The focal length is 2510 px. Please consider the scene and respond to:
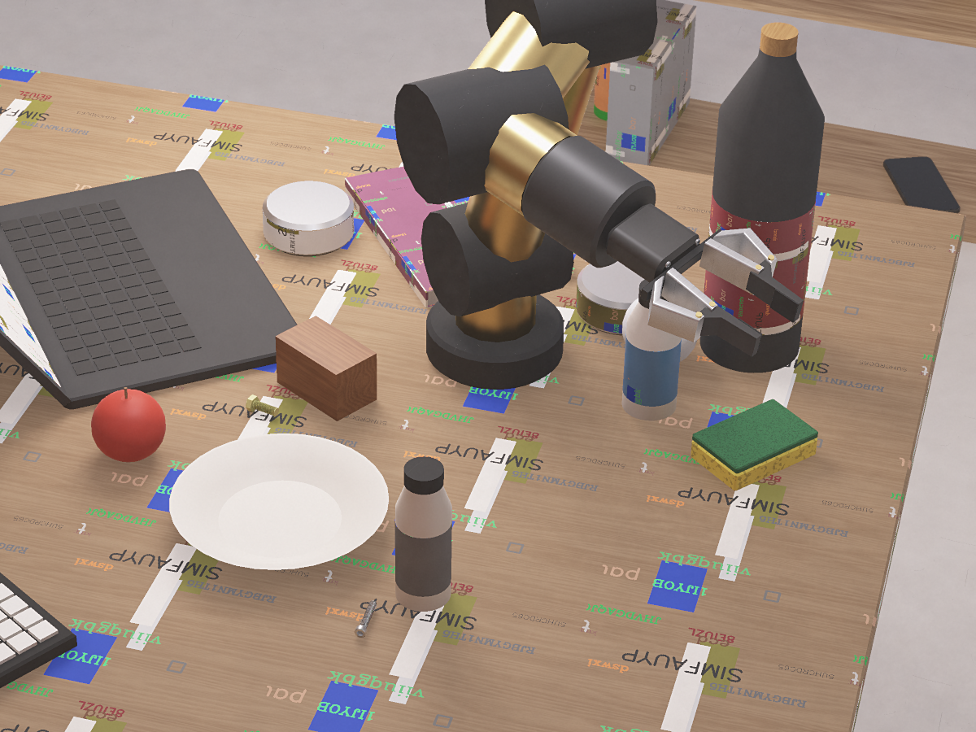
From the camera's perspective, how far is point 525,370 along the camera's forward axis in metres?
2.15

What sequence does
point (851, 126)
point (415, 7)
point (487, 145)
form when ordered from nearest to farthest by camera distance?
point (487, 145), point (851, 126), point (415, 7)

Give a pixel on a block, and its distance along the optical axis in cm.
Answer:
(326, 368), 210.1 cm

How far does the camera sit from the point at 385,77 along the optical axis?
3.87m

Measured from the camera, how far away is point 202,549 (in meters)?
1.94

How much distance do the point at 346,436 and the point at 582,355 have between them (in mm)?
237

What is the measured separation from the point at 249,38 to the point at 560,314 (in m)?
1.87

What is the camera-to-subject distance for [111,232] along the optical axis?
7.654 ft

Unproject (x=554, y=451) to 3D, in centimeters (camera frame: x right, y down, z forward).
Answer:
(5.5, 7.1, 209.3)

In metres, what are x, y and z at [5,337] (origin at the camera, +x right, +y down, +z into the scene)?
(-0.395, -0.023, 2.058)

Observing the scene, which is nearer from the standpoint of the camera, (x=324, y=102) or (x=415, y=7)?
(x=324, y=102)

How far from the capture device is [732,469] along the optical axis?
204.3cm

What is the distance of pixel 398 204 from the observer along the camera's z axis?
7.783 feet

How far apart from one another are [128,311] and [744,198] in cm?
55.6

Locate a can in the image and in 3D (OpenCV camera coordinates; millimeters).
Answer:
(308,218), at (-165, -136, 2317)

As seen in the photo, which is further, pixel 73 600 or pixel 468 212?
pixel 468 212

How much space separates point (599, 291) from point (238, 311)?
32.0cm

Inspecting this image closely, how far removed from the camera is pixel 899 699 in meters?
2.75

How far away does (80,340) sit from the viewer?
2.19 metres
